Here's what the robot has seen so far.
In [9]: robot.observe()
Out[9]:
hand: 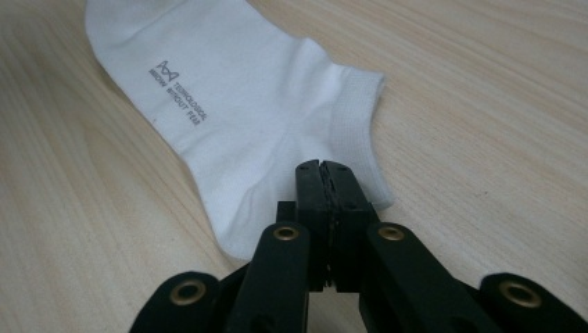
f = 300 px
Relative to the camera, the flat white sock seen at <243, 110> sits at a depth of 12.3 centimeters.
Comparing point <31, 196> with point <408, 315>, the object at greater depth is point <31, 196>.
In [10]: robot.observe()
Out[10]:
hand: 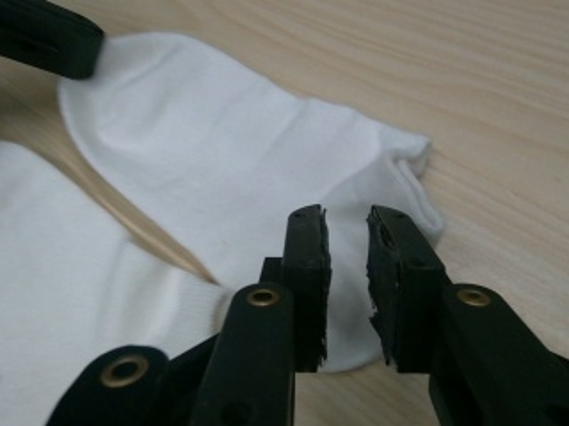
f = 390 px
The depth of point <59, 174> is 17.2 centimeters.
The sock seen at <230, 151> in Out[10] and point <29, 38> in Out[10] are 9.7 centimeters apart.
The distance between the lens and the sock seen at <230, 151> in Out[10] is 16.0 centimeters.
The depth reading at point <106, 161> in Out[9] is 13.3 centimeters.
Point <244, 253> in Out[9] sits 9.1 centimeters from the camera.
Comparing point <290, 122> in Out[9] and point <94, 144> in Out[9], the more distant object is point <94, 144> in Out[9].
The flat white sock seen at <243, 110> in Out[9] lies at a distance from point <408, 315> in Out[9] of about 9.6 centimeters.
